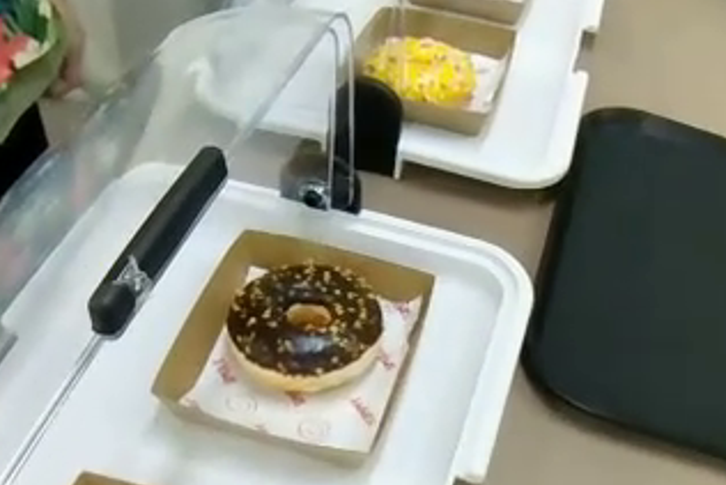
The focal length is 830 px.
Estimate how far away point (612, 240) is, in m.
0.589
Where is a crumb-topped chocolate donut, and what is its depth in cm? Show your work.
Location: (306, 329)
Edges: (235, 351), (377, 304)
Apparent size = √((377 - 235)² + (351 - 304)²) = 150 px
Actual size ≈ 8.9 cm
Depth = focal length · actual size / apparent size = 830 · 8.9 / 150 = 49.2 cm
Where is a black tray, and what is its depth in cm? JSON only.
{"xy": [704, 320], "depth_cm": 54.2}
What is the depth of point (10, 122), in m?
0.712
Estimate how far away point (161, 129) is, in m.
0.356
